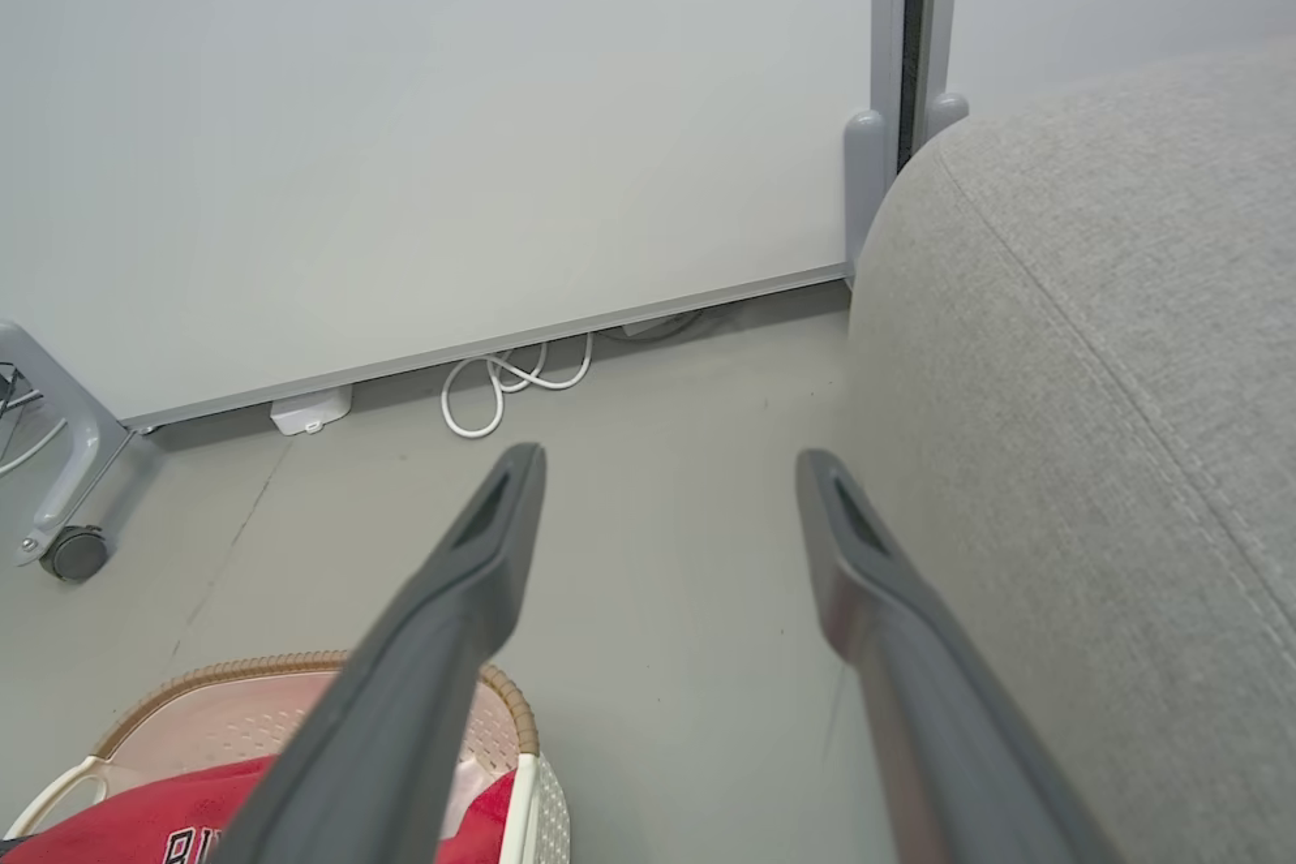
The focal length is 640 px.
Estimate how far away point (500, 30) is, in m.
0.531
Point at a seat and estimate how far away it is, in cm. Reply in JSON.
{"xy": [1215, 425], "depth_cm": 16.8}
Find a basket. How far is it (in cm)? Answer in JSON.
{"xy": [239, 673], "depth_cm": 39.5}
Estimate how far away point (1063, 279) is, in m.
0.229
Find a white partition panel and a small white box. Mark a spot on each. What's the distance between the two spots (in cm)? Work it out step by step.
White partition panel: pixel (368, 164), depth ≈ 59.8 cm
Small white box: pixel (309, 411), depth ≈ 81.5 cm
Offset in the image plane ≈ 28.9 cm
Depth offset = 81.5 − 59.8 = 21.7 cm
Distance = √(offset in the image plane² + depth offset²) = √(28.9² + 21.7²) = 36.1 cm
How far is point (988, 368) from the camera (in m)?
0.244
